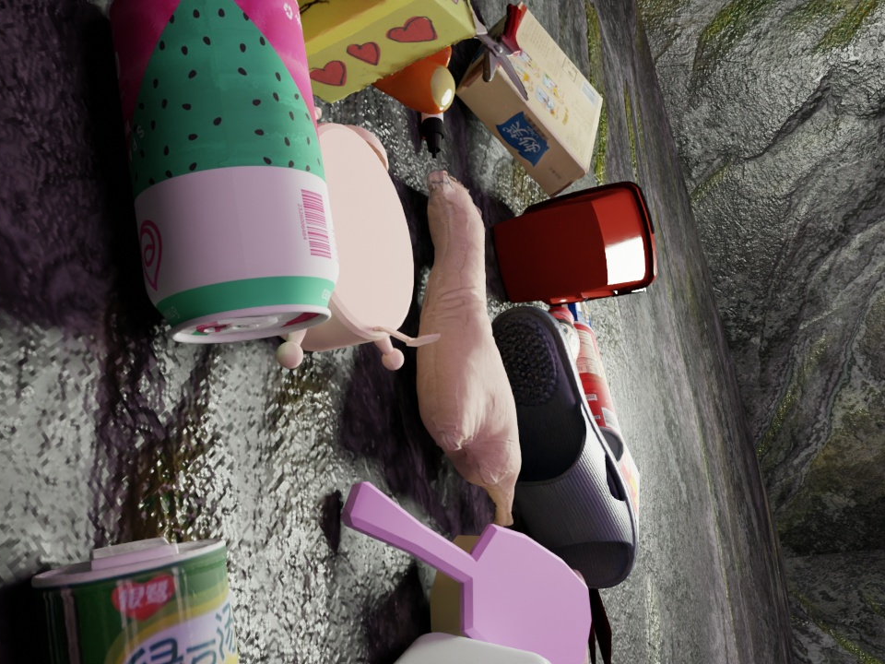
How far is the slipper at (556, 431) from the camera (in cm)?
74.4
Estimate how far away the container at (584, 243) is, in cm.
91.7
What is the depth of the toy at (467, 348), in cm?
68.6
